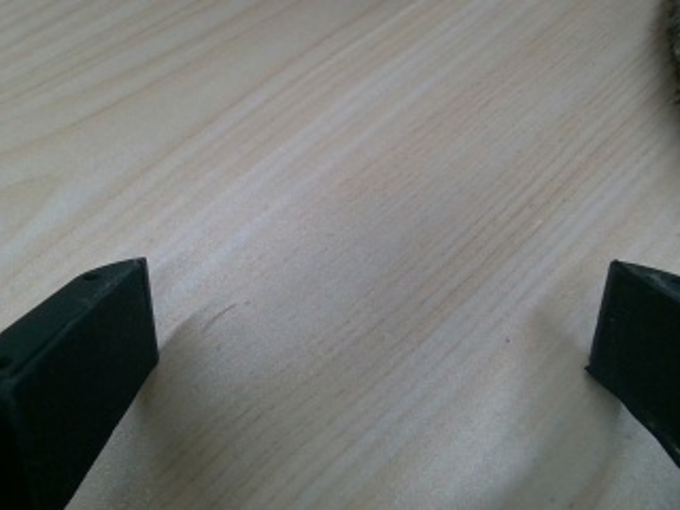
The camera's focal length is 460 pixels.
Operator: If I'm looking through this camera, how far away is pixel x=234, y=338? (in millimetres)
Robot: 100 mm
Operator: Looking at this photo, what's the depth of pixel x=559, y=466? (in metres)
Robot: 0.090 m
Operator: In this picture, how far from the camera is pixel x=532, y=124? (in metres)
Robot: 0.127 m
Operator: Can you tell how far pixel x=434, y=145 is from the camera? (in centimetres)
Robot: 12.3 cm
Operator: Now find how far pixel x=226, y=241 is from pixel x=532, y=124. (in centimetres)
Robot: 8.8 cm
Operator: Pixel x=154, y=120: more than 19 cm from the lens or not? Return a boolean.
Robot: false
